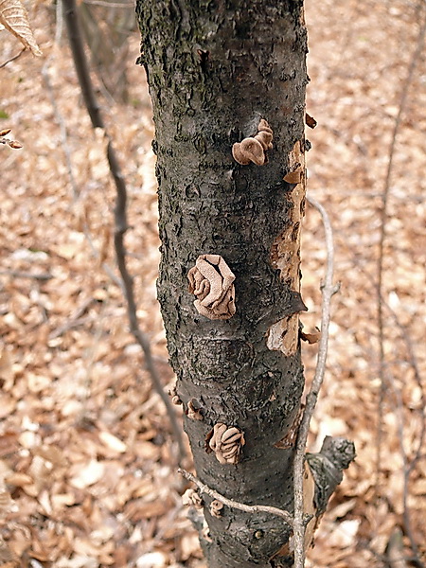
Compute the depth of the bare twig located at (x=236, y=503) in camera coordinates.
38.9 cm
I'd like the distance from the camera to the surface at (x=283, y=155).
33.2 cm
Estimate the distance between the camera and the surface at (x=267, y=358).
37.1 cm
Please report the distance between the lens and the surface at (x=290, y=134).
33.1 cm
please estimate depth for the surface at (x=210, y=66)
30.6 cm
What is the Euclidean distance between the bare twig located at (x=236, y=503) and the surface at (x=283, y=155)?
18.3 cm
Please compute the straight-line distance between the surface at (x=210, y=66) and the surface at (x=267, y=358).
14.6 cm
